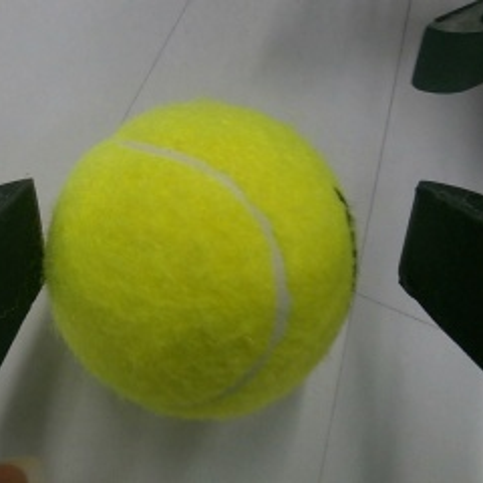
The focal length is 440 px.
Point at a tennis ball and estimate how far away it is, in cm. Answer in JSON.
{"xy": [200, 264], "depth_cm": 6.7}
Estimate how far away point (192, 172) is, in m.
0.07
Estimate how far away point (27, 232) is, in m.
0.09
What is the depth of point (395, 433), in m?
0.13
